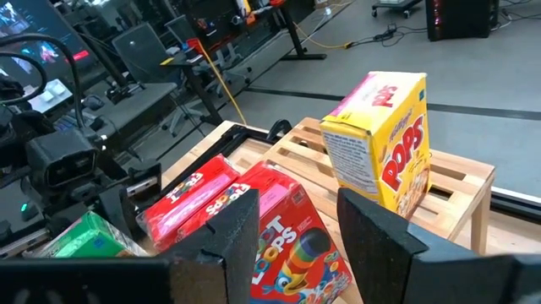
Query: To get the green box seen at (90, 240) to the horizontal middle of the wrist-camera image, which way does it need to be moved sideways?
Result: right
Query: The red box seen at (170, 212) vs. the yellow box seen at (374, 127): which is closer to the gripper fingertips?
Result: the yellow box
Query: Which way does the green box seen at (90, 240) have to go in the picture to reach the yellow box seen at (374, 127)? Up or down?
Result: up
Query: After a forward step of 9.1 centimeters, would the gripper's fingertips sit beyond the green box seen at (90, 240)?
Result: yes
